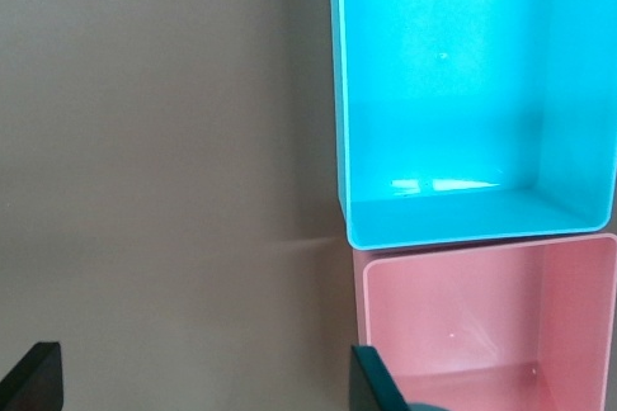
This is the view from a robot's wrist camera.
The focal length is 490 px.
Tell me whether the jaws would still fall short of the blue bin located at column 342, row 64 once pushed 41 cm along their axis. Write 1 for yes and 0 for no.
0

For the gripper to line up with the blue bin located at column 342, row 64, what vertical move in the end effector's frame is needed?
12.5 cm up

Tell me whether the blue bin located at column 342, row 64 is left or right of the end effector.
right

